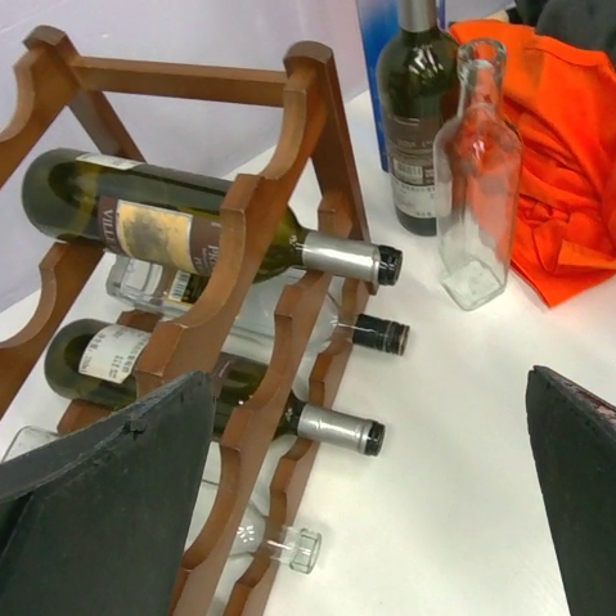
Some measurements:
Operator: What advance is still needed to bring the fingertips level with the wine rack at x=64, y=80?
A) 8.0 cm
B) 30.9 cm
C) 15.7 cm
Robot: B
Operator: Align with the wine rack at x=64, y=80: left or right?
A) right
B) left
Robot: B
Operator: Determine how far the end effector tips are from the wine bottle at x=160, y=289.
A) 58.8 cm
B) 40.8 cm
C) 121.9 cm
D) 84.6 cm
Robot: B
